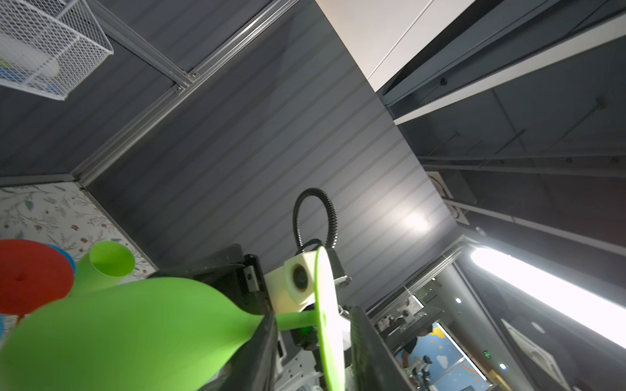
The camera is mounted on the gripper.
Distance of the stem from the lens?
0.114 metres from the camera.

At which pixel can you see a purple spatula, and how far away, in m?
I can't see the purple spatula here.

